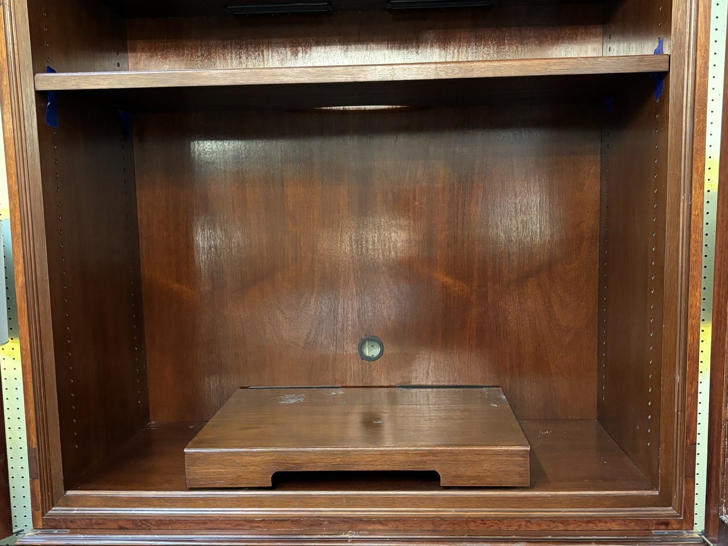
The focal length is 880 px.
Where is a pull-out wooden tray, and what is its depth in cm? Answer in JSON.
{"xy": [361, 435], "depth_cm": 146.7}
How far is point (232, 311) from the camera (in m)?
1.79
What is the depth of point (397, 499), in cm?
139.3
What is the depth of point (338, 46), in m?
1.69
